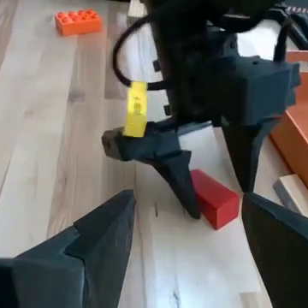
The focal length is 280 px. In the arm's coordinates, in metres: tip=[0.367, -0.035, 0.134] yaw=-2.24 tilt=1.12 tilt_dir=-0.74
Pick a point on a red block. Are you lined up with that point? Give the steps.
Red block: pixel (213, 199)
Going straight down, the gripper lands at: (150, 305)
Offset right in the image ≈ 0.051 m
Offset up in the image ≈ 0.082 m
Image right, in the arm's axes = (cos(yaw), sin(yaw)) = (cos(-2.24), sin(-2.24)) = (-0.620, -0.784)
Image up, in the arm's axes = (-sin(yaw), cos(yaw)) = (0.784, -0.620)
Move = offset right × image right + offset up × image up = 0.051 × (-0.620, -0.784) + 0.082 × (0.784, -0.620) = (0.033, -0.091) m
New position = tip + move = (0.367, -0.035) + (0.033, -0.091) = (0.400, -0.126) m
Length of the move = √(0.033² + (-0.091)²) = 0.097 m
Lined up (within 0.02 m)? 0.097 ≥ 0.02, so no
